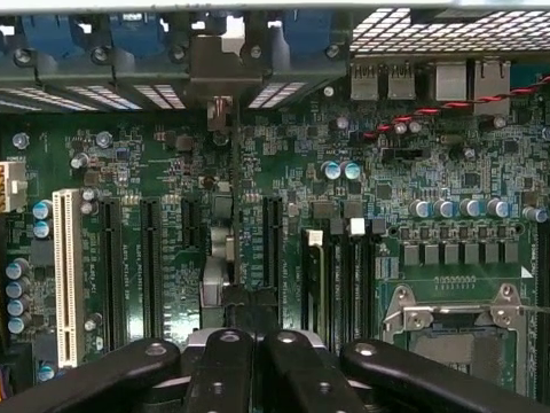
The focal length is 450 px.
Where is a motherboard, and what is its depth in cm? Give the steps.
Pixel: (402, 238)
Endpoints: (8, 223), (548, 243)
Span in the image = sqrt((548 - 8)**2 + (243 - 223)**2) = 540 px
Actual span ~ 27.6 cm
Distance from the camera = focal length * actual span / span in the image = 450 * 27.6 / 540 = 23.0 cm
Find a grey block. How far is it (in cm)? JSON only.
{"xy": [450, 249], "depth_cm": 22.6}
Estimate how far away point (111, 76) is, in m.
0.12
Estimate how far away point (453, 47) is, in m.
0.18
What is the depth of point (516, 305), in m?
0.23
